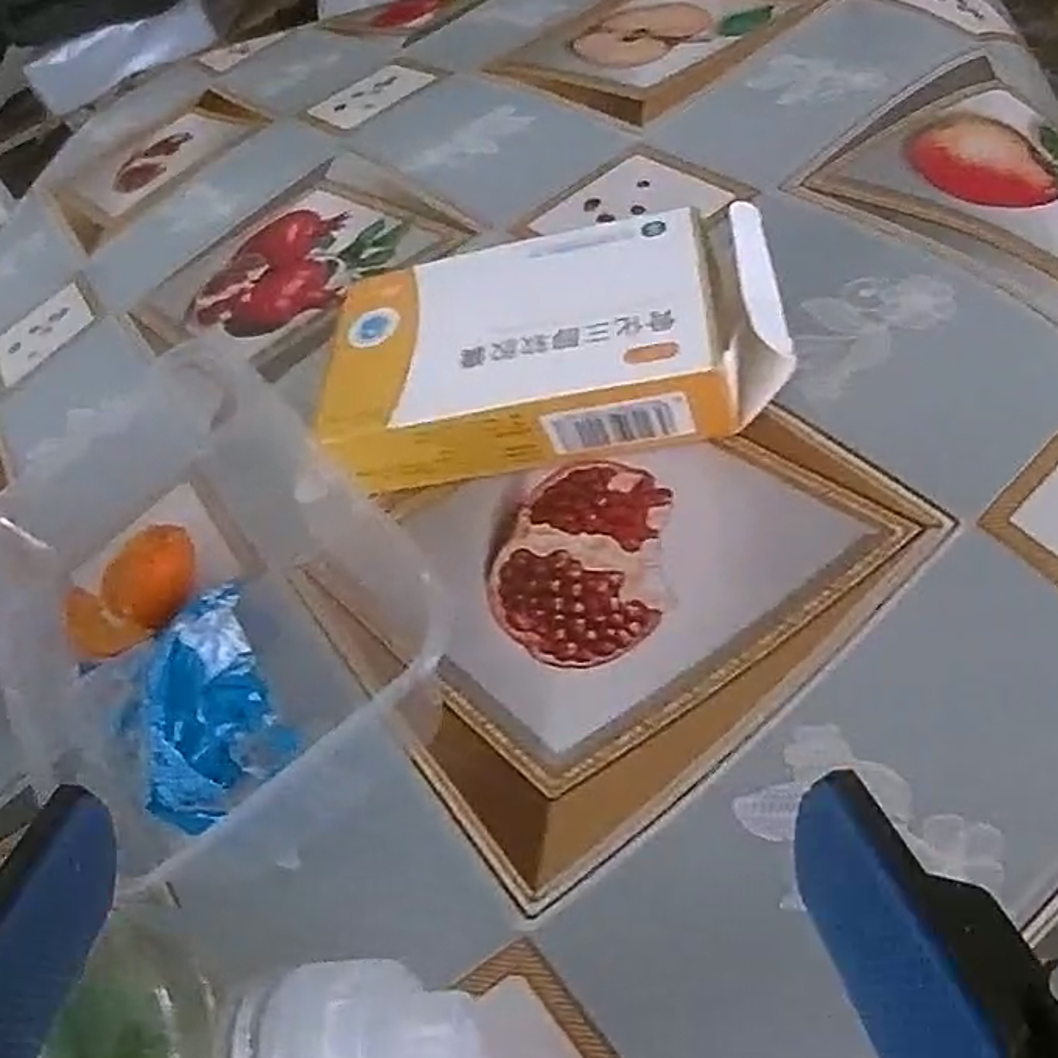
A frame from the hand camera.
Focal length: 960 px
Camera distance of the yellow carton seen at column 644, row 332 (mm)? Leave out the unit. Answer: 243
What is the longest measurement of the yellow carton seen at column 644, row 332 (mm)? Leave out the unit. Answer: 132
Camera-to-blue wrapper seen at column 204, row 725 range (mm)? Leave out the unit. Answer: 211
